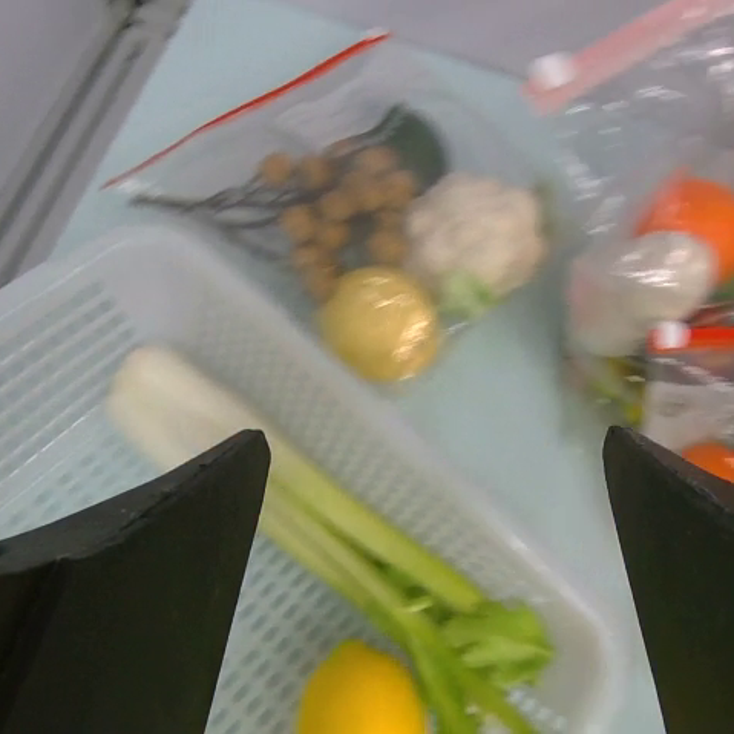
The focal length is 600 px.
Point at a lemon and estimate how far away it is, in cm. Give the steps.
Pixel: (357, 693)
Endpoints: (305, 687), (416, 687)
Size in pixels = 416 - 305 = 111 px
True size ≈ 5.6 cm
Distance = focal length * true size / size in pixels = 600 * 5.6 / 111 = 30.3 cm
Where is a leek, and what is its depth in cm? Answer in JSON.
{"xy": [330, 512], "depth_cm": 33.6}
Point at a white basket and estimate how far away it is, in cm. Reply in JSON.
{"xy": [40, 367], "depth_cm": 30.9}
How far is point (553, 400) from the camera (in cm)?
43.9
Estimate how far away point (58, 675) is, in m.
0.068
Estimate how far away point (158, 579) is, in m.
0.091
